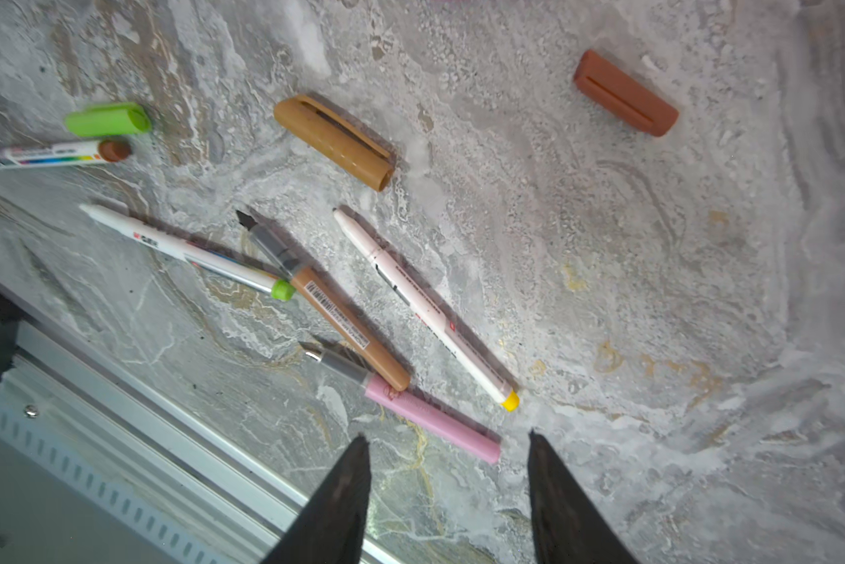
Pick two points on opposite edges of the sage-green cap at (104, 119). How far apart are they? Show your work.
Physical span ≈ 4.2 cm
Edge pixels: (65, 123), (147, 116)
Apparent span = √((147 − 65)² + (123 − 116)²) = 82 px
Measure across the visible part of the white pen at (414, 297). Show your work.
Physical span ≈ 13.0 cm
Edge pixels: (334, 209), (515, 407)
Apparent span = √((515 − 334)² + (407 − 209)²) = 268 px
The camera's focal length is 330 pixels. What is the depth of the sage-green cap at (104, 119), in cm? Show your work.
Distance from the camera = focal length × physical span ÷ apparent span = 330 × 4.2 ÷ 82 = 16.9 cm
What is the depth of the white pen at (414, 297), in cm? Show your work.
Distance from the camera = focal length × physical span ÷ apparent span = 330 × 13.0 ÷ 268 = 16.0 cm
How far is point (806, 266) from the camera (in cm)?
14.1
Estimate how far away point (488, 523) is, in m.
0.204
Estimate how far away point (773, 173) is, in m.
0.135
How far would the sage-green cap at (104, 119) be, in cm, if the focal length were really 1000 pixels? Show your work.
Distance from the camera = focal length × physical span ÷ apparent span = 1000 × 4.2 ÷ 82 = 51.2 cm
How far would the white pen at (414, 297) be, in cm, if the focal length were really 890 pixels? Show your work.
Distance from the camera = focal length × physical span ÷ apparent span = 890 × 13.0 ÷ 268 = 43.2 cm
